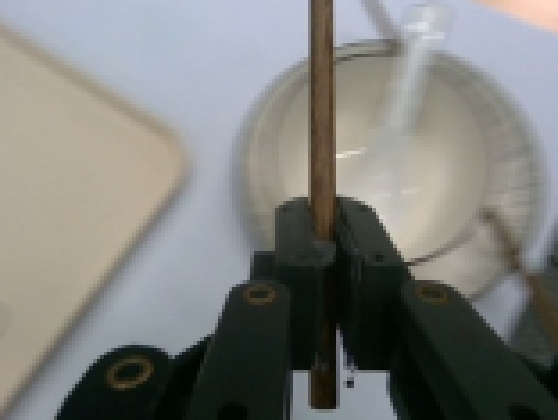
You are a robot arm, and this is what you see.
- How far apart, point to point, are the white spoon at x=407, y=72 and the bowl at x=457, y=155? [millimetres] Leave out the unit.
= 53
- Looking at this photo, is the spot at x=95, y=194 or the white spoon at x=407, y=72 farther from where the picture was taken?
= spot at x=95, y=194
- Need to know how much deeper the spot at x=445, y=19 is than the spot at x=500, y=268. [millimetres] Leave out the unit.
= 88
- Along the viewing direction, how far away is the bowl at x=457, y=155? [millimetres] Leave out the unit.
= 215
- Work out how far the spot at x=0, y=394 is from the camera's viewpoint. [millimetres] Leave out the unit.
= 241
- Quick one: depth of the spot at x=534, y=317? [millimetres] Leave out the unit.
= 827
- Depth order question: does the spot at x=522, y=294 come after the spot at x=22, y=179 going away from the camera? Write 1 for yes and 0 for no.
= 0
